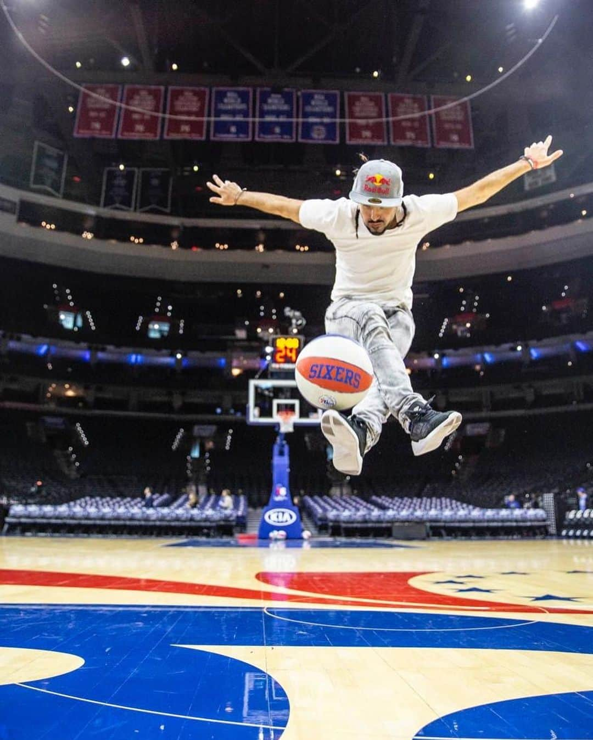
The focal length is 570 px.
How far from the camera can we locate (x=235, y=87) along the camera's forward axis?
653 inches

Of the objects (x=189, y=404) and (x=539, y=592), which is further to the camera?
(x=189, y=404)

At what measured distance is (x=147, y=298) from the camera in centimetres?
3397

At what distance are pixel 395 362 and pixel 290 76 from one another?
20.5 meters

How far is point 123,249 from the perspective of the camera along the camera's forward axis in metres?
29.8

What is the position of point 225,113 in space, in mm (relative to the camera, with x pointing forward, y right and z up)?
(16031, -1989, 7179)

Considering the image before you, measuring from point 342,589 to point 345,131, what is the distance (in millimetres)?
15624

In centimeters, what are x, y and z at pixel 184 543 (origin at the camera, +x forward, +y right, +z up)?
(1677, -327, -507)

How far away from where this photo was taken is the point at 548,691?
11.0 feet

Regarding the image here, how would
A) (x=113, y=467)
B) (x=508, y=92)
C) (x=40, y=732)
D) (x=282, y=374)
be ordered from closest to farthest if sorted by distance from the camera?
(x=40, y=732)
(x=282, y=374)
(x=508, y=92)
(x=113, y=467)

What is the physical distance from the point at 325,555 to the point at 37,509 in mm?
10929

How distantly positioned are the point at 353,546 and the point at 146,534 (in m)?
7.52

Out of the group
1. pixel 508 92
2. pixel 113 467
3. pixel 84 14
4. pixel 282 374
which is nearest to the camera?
pixel 282 374

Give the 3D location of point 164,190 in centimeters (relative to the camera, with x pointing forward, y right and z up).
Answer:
(2456, -566, 771)

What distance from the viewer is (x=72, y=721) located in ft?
9.21

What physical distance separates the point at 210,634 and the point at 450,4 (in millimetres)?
17188

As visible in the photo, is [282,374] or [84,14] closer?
[282,374]

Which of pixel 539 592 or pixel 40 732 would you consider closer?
pixel 40 732

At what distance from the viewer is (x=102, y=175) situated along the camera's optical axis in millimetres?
26250

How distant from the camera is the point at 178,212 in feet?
97.6

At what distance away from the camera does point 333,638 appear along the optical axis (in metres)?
4.87

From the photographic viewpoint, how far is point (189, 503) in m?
21.2

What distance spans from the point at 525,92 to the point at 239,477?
73.5ft
